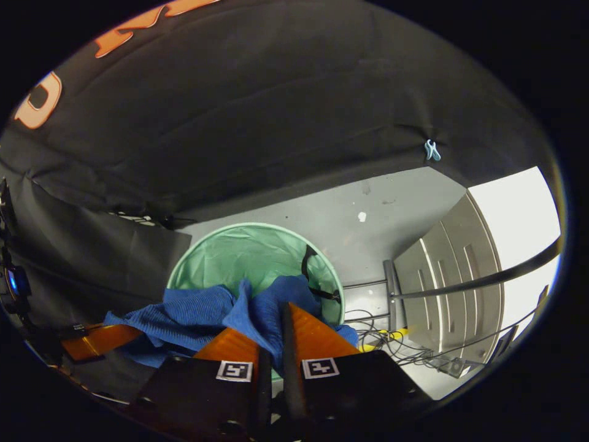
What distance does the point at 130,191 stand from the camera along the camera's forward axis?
0.69 meters

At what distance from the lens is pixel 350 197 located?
1.04 metres

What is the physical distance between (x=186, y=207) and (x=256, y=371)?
1.06m

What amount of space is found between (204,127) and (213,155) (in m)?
0.15

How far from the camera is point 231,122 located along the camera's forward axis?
0.57m

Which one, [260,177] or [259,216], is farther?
[259,216]

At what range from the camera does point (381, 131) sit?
74.2cm

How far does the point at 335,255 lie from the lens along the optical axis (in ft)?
3.08

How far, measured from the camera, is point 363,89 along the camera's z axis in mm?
528

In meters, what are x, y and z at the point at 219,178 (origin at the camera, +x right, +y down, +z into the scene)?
(-0.331, -0.217, 0.822)

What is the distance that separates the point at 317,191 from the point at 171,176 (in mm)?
758

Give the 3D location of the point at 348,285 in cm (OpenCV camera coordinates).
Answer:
(26.2, 33.5, 86.4)

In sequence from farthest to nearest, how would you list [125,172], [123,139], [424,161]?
1. [424,161]
2. [125,172]
3. [123,139]

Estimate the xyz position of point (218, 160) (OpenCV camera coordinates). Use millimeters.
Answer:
(-299, -279, 718)

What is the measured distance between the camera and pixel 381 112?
0.64 metres

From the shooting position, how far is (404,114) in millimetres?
647

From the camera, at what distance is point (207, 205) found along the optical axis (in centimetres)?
98.3

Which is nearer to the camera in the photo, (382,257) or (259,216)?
(382,257)

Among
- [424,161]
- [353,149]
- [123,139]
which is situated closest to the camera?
[123,139]

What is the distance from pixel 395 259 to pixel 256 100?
2.925 feet

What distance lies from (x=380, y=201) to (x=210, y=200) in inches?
35.52

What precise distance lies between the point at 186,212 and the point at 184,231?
278 mm

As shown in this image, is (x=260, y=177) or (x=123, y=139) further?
(x=260, y=177)
